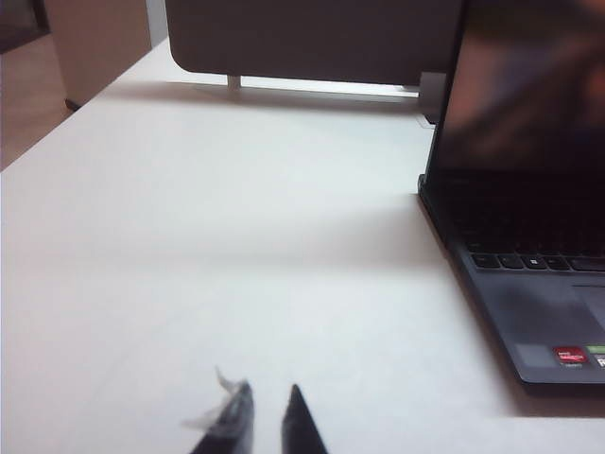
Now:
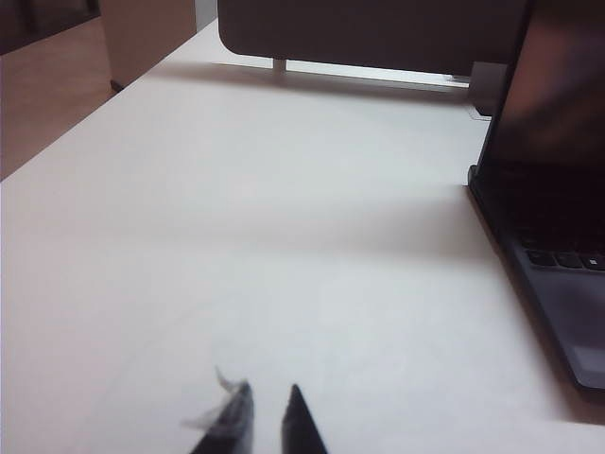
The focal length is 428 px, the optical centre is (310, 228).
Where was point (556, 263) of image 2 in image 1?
[500, 265]
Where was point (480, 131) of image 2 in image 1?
[427, 140]
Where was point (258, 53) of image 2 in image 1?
[211, 70]
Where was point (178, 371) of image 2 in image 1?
[137, 400]
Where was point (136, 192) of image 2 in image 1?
[90, 219]
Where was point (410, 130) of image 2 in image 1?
[364, 141]
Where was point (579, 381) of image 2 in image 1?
[522, 377]
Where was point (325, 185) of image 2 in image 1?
[282, 201]
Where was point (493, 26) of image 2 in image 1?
[438, 38]
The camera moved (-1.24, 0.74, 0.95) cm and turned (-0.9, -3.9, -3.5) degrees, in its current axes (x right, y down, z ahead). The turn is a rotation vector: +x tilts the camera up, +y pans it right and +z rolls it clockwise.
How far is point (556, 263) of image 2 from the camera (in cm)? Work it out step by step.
Same point in image 1: (500, 265)
Lens distortion: small
Corrected for the turn = (500, 265) rotated by (0.9, 3.9, 3.5) degrees = (533, 272)
Parallax in x = 533 - 556 = -23 px
Pixels from centre = 533 - 310 = 223 px
Depth = (focal length · move right - pixels from centre · move ahead) / parallax = (428 · (-1.24) - 223 · 0.95) / (-23) = (-530.72 - 211.85) / (-23) = -742.57 / (-23) = 32.3 cm
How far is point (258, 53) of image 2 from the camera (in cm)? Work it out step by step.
Same point in image 1: (211, 70)
Lens distortion: small
Corrected for the turn = (211, 70) rotated by (0.9, 3.9, 3.5) degrees = (251, 60)
Parallax in x = 251 - 258 = -7 px, too small to triangulate
Depth by eye ≈ 72.0 cm
